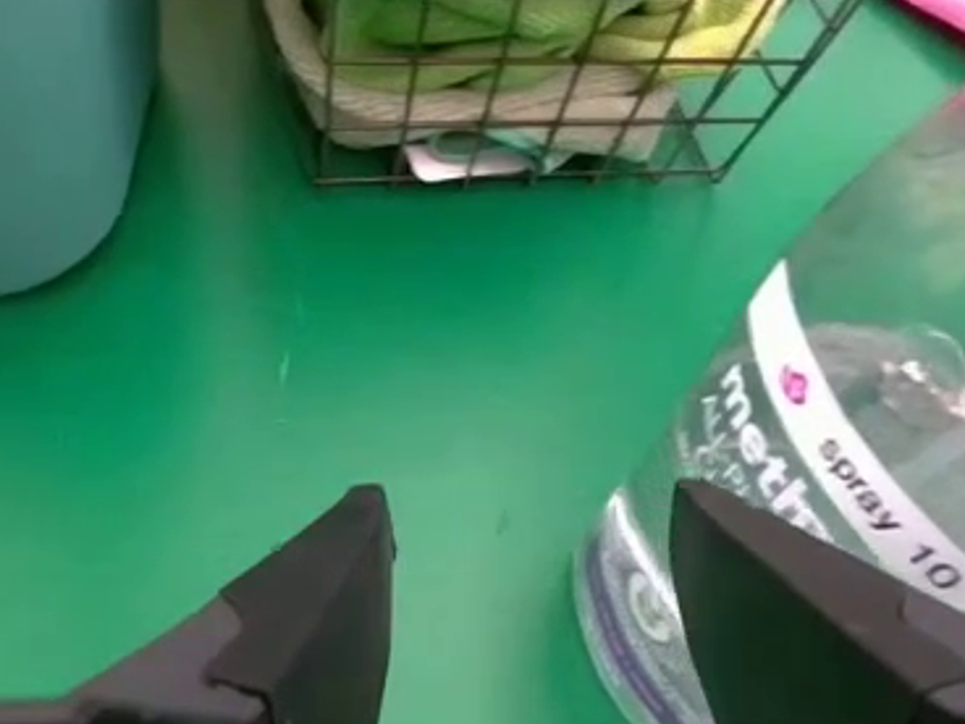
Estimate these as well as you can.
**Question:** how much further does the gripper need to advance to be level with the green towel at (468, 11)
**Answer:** 6.5 in

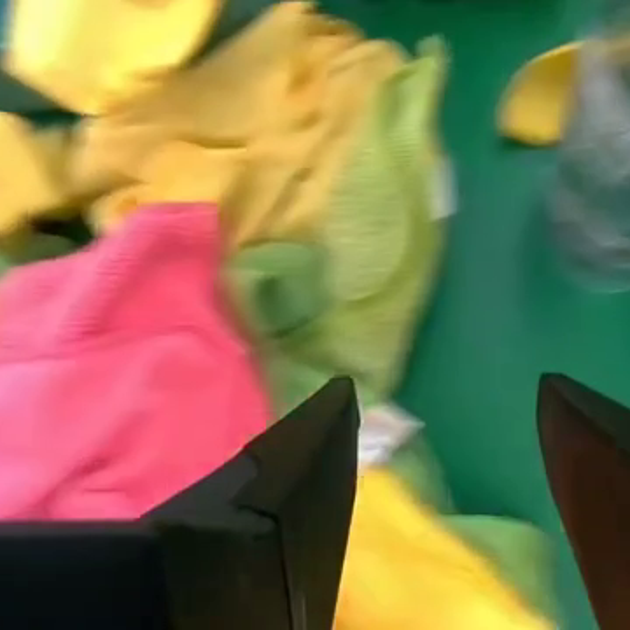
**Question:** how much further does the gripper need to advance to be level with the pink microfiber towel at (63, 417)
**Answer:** 2.8 in

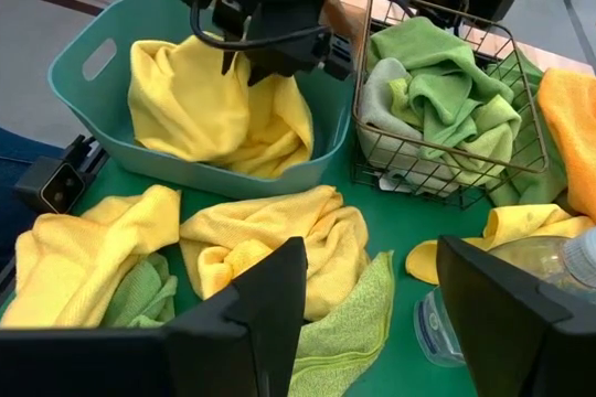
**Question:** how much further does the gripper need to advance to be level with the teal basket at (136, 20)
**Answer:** 14.2 in

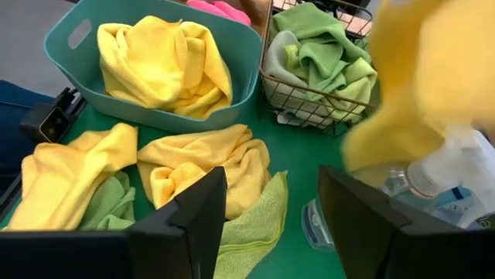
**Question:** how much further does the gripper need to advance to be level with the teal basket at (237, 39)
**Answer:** 14.7 in

